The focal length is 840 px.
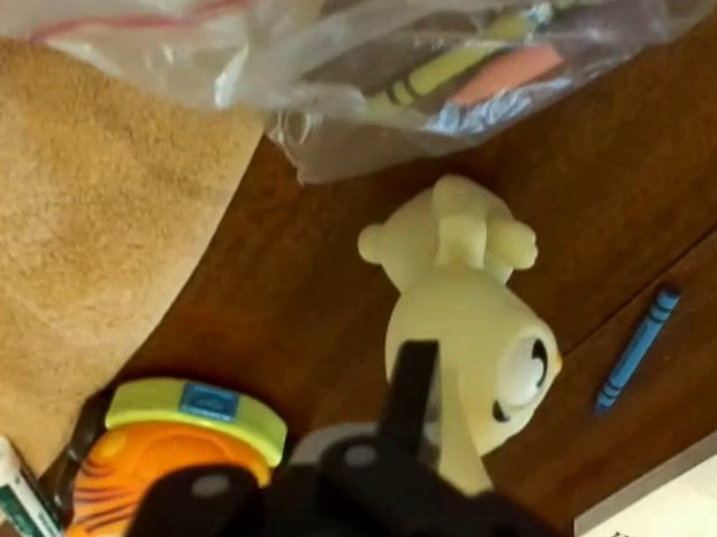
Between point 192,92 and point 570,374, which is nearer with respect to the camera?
point 192,92

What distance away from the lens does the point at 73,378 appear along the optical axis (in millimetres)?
376

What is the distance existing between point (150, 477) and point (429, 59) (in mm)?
212

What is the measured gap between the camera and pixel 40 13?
0.205 metres

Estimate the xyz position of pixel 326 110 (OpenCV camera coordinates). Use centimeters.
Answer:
(-0.8, -4.1, 22.4)

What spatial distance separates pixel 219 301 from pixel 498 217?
13.3cm

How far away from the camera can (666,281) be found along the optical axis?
0.310 m

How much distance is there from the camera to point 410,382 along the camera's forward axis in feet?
0.455

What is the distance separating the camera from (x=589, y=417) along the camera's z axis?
37.4 cm

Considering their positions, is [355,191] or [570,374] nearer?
[355,191]

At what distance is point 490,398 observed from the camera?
0.223 meters

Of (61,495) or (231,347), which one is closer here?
(231,347)

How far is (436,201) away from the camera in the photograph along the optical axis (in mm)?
268

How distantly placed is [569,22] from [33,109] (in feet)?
0.542

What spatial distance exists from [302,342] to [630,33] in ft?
0.628

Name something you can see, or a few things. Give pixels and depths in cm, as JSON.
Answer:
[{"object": "rabbit", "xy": [460, 311], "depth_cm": 23.4}, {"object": "car", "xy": [167, 449], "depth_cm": 35.5}, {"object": "blue crayon", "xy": [635, 350], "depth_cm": 33.0}]

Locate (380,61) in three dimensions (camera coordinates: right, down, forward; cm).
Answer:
(0.6, -5.5, 22.5)

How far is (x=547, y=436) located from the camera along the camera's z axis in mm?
388
